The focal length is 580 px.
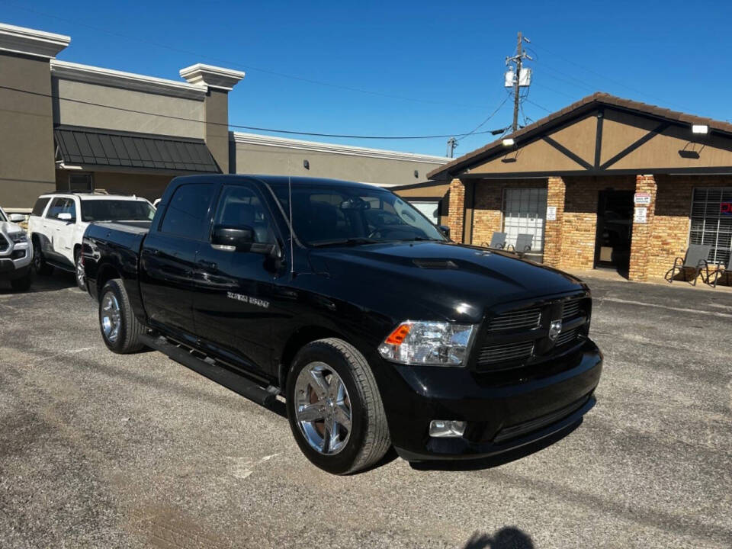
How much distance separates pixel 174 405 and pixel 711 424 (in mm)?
4337

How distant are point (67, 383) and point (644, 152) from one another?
1436cm

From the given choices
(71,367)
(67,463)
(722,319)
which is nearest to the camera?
(67,463)

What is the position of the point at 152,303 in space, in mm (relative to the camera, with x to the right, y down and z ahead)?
(-1975, 265, 5391)

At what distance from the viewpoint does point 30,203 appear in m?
21.6

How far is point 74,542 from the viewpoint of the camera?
2871 mm

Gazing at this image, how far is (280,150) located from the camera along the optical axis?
2850cm

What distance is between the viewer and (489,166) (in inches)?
728

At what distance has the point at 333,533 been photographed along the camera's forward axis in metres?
3.00

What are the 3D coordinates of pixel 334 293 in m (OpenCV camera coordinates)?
(-0.19, 0.12, 3.50)

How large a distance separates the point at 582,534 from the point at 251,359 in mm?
2404

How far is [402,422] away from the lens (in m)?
3.13

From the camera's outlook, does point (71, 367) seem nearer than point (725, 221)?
Yes

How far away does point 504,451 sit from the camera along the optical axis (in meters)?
3.21

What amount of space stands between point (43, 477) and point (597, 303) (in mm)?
9751

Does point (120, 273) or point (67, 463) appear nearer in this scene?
point (67, 463)

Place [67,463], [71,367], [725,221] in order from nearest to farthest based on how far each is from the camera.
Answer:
[67,463] < [71,367] < [725,221]

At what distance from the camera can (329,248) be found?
3.98m

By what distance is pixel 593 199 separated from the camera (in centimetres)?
1719

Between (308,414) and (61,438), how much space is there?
6.05 feet

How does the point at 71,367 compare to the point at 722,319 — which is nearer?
the point at 71,367

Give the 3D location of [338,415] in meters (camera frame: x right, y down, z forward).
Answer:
(-0.16, 0.84, 3.47)

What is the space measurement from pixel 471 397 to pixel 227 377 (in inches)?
82.2
